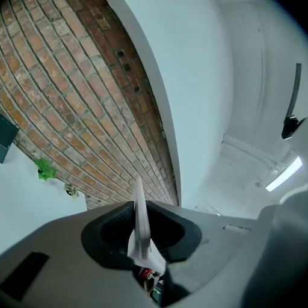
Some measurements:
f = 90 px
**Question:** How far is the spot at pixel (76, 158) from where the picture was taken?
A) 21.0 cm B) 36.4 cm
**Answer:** B) 36.4 cm

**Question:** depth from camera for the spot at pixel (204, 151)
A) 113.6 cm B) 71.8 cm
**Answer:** A) 113.6 cm

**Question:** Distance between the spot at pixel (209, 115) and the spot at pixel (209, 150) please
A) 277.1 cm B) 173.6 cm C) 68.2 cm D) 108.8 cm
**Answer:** C) 68.2 cm

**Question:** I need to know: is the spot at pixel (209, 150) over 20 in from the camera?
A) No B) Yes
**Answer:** B) Yes

